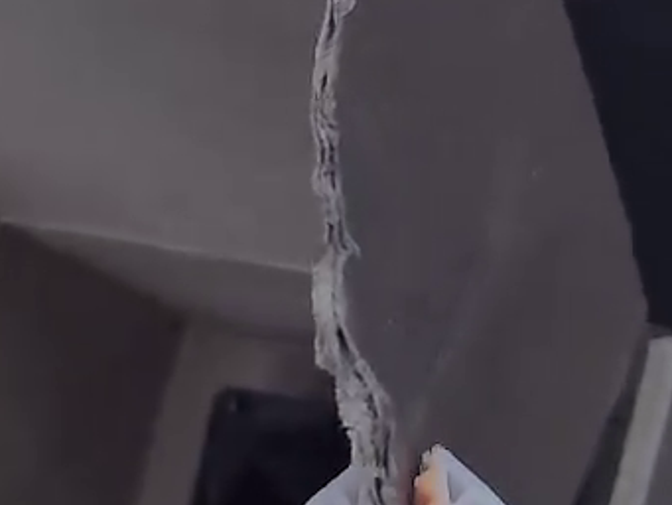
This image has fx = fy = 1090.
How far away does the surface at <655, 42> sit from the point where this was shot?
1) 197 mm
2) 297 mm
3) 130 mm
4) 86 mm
2

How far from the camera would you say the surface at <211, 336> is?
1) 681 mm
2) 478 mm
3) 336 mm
3

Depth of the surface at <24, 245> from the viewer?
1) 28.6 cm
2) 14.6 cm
1

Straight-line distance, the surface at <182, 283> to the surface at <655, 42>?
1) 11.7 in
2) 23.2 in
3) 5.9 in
3

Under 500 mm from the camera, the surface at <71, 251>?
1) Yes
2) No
1

